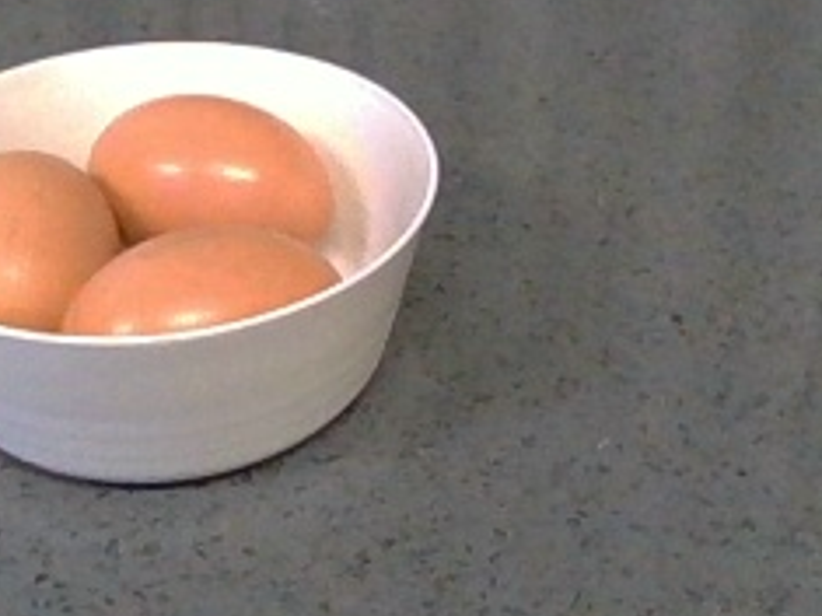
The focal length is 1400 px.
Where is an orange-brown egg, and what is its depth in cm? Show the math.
Location: (190, 159)
Opposite edges: (89, 168), (323, 168)
Apparent size = 323 − 89 = 234 px
Actual size ≈ 5.2 cm
Depth = focal length × actual size ÷ apparent size = 1400 × 5.2 ÷ 234 = 31.1 cm
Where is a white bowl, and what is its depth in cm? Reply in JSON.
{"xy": [183, 404], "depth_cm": 24.7}
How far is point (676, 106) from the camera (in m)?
0.407
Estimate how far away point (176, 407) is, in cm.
24.8
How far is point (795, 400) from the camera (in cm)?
29.1
